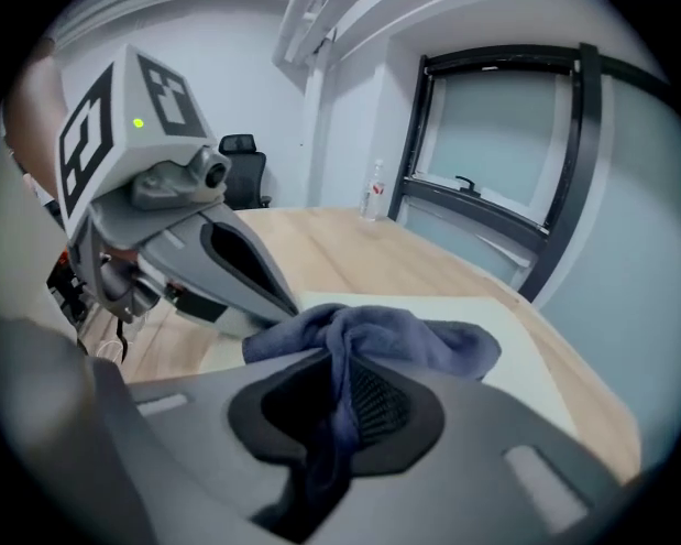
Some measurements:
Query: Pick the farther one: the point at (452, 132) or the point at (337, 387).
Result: point at (452, 132)
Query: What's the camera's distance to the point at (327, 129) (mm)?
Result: 1199
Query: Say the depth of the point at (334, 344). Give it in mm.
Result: 109
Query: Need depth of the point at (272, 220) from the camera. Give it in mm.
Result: 502
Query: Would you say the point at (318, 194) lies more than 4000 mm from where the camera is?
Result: no
